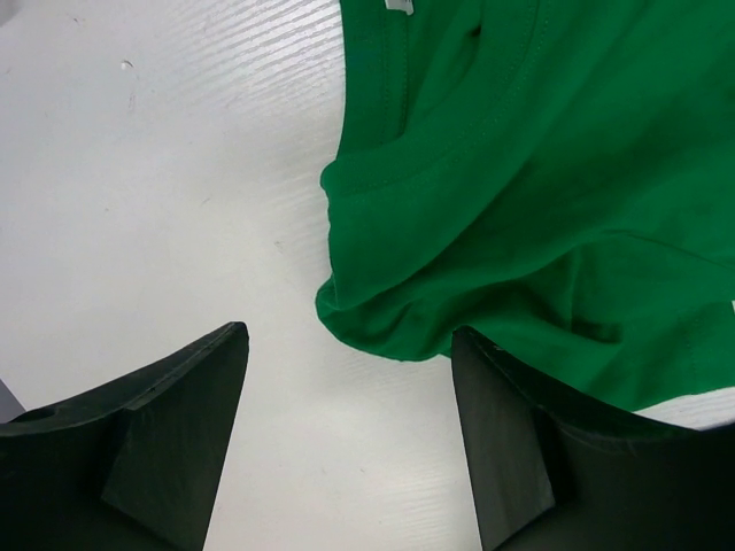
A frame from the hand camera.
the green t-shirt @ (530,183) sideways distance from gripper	Right by 0.08 meters
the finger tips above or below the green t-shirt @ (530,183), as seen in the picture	Below
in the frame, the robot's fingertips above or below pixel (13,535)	Above
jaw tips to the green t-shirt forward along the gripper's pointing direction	0.08 meters
